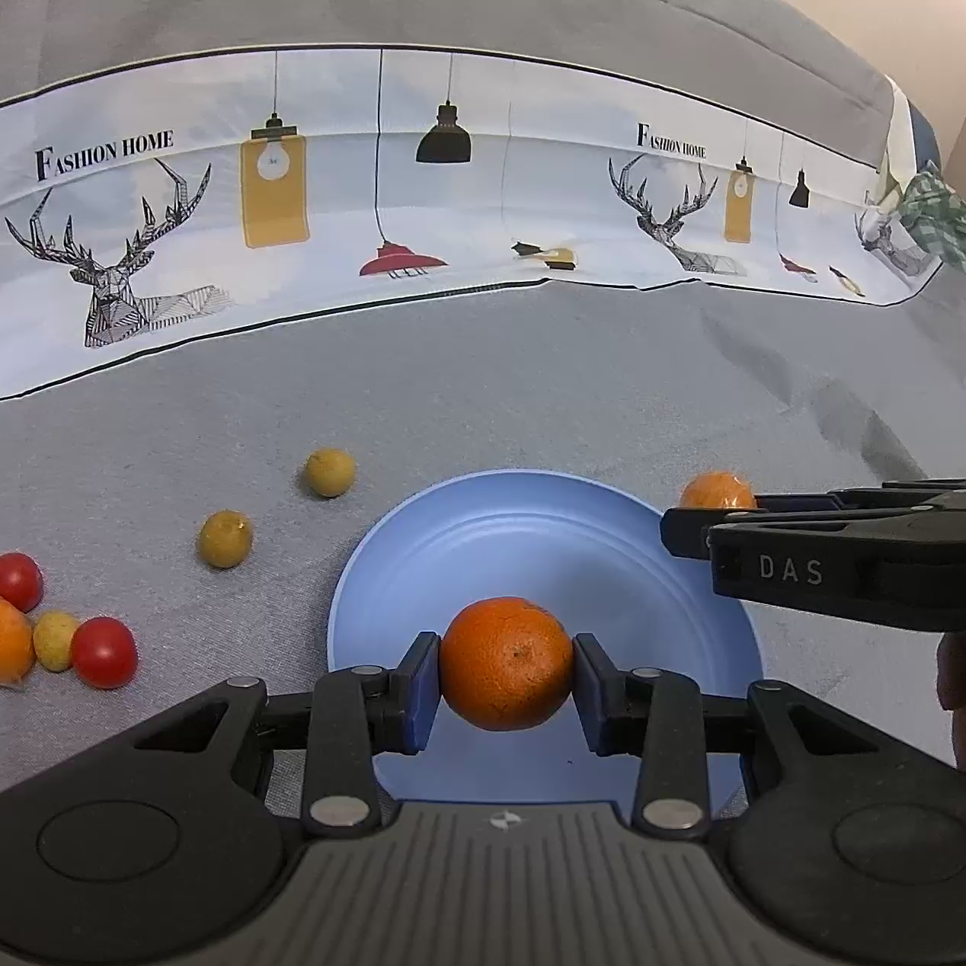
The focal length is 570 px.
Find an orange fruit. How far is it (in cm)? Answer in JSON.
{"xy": [506, 654], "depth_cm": 13.3}
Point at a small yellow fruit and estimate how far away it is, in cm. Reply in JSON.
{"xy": [52, 631], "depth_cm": 18.4}
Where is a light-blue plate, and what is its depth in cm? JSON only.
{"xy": [573, 545], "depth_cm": 30.0}
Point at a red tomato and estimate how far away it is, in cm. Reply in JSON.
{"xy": [103, 654], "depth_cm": 18.6}
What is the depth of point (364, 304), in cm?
41.4
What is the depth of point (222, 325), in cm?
36.5
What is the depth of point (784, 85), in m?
0.605
